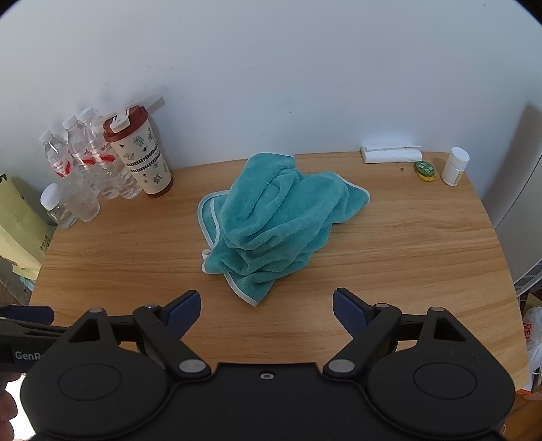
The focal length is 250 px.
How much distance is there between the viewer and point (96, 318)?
75 millimetres

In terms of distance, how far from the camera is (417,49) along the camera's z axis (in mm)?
270

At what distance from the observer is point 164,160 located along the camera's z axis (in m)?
0.453

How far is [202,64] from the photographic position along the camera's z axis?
0.331 metres

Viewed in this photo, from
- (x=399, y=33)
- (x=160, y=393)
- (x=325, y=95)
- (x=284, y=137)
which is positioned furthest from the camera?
(x=284, y=137)

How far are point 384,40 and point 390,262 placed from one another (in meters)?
0.339

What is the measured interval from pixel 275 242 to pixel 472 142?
1.619ft

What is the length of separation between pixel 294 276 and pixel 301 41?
0.345m

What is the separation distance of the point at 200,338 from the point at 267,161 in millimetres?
268

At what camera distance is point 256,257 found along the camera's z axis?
32.9 centimetres

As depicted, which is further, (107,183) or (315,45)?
(107,183)

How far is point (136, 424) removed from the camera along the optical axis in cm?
3.4

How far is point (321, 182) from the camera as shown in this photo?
1.152 feet

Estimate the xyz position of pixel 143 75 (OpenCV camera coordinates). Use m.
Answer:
(-0.210, -0.264, 0.333)

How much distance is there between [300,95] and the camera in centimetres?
37.9

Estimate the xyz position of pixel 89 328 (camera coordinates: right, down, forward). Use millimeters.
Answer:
(-65, 36, 72)

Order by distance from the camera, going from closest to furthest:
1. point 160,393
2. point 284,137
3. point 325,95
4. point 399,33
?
point 160,393 < point 399,33 < point 325,95 < point 284,137

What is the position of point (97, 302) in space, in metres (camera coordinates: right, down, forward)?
(-0.302, 0.125, 0.365)

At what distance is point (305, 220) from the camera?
1.025 feet

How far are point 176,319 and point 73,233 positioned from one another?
55.2 cm

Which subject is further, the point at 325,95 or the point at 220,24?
the point at 325,95

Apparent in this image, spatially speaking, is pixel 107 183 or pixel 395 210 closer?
pixel 395 210

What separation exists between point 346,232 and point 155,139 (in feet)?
1.201
